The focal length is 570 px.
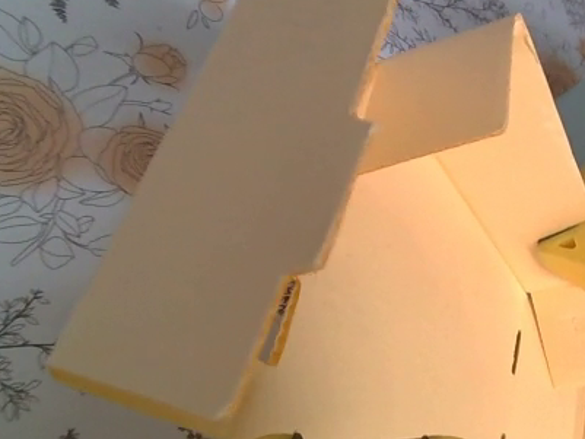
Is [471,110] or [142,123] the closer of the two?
[471,110]

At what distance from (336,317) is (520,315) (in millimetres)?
117

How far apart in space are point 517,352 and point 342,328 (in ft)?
0.363

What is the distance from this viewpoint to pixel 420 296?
17.2cm

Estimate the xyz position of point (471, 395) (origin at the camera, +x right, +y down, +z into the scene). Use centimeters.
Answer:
(6.2, 6.1, 18.8)

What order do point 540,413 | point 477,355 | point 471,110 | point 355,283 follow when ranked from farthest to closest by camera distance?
point 540,413 → point 477,355 → point 355,283 → point 471,110

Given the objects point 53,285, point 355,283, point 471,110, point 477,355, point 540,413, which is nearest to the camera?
point 471,110

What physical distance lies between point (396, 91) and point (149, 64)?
0.354 feet

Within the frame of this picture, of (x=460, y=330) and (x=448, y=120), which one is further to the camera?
(x=460, y=330)

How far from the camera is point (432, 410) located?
0.169 meters

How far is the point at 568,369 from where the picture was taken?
0.750 feet

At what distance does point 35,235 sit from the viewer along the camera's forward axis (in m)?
0.174

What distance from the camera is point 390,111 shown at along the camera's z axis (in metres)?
0.134

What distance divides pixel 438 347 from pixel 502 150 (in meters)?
0.065

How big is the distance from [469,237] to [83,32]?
0.151 meters

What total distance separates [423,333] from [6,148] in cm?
13.7

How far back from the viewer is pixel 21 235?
0.172 meters

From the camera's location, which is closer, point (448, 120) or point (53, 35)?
point (448, 120)

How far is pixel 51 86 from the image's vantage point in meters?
0.192

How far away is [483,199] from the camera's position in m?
0.195

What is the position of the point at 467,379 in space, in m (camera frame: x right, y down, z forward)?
(0.060, 0.055, 0.187)

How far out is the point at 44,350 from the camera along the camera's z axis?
16.4cm

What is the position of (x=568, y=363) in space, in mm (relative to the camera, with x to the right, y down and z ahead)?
(118, 62, 228)
